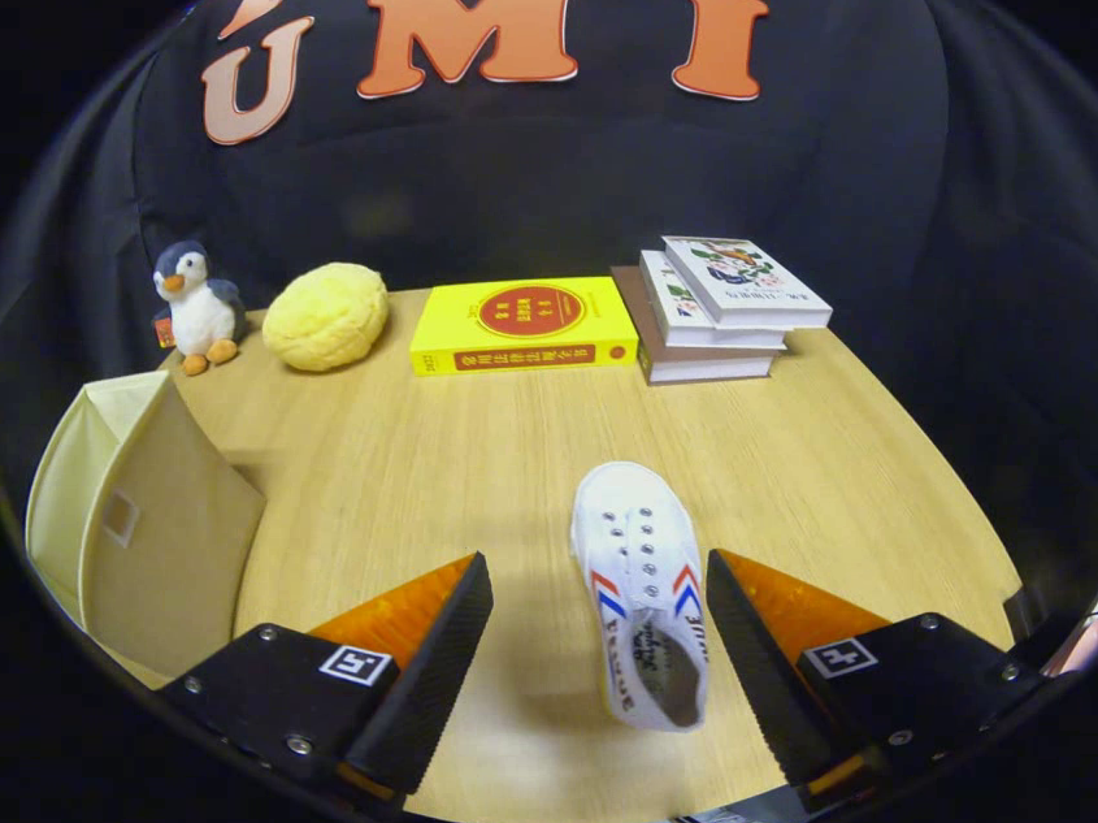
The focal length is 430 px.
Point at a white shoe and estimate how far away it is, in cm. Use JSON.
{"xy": [629, 523], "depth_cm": 29.5}
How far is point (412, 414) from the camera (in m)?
0.44
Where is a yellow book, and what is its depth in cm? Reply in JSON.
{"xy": [503, 324], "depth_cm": 52.0}
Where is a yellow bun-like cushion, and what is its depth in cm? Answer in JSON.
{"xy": [329, 311], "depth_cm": 43.8}
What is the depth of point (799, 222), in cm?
72.3
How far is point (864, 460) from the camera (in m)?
0.40
